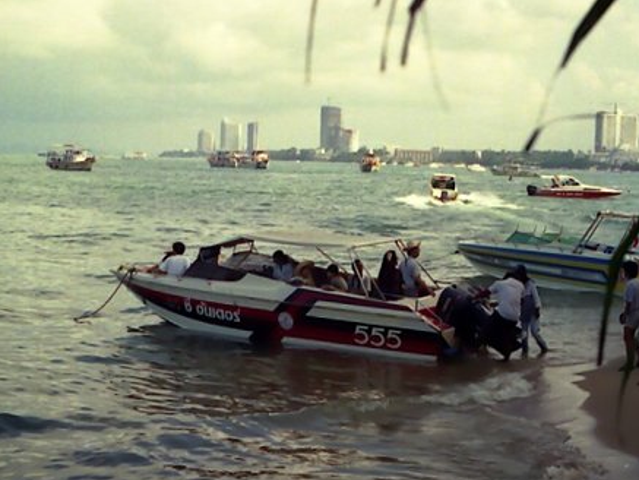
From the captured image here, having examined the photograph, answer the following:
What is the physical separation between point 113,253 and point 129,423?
23946mm

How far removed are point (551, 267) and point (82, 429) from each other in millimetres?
16397

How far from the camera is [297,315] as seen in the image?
623 inches

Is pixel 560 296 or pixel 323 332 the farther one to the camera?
pixel 560 296

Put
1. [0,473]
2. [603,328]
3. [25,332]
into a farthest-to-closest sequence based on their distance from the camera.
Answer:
1. [25,332]
2. [0,473]
3. [603,328]

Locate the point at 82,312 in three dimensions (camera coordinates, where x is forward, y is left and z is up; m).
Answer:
(21.18, 5.64, -1.72)

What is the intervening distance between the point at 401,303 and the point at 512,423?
3992 millimetres

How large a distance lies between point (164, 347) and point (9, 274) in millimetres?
14006

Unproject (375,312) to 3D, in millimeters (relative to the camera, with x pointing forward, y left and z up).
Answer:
(15219, -949, -1237)

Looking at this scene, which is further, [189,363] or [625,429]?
[189,363]

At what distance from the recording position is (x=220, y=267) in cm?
1679

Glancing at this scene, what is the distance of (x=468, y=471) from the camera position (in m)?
9.67

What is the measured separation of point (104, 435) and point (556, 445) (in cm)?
562

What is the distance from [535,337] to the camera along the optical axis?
16.3 m

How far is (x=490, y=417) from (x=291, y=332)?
4889mm

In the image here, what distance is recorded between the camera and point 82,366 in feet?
50.6

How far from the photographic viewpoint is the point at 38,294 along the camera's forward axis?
79.1 feet

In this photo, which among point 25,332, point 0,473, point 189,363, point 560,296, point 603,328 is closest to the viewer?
point 603,328

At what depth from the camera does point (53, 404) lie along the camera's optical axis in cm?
1301

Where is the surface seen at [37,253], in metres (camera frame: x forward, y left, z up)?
(34.68, 11.02, -0.54)

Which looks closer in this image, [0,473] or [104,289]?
[0,473]

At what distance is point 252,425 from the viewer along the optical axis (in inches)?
460

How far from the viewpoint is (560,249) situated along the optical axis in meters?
25.2
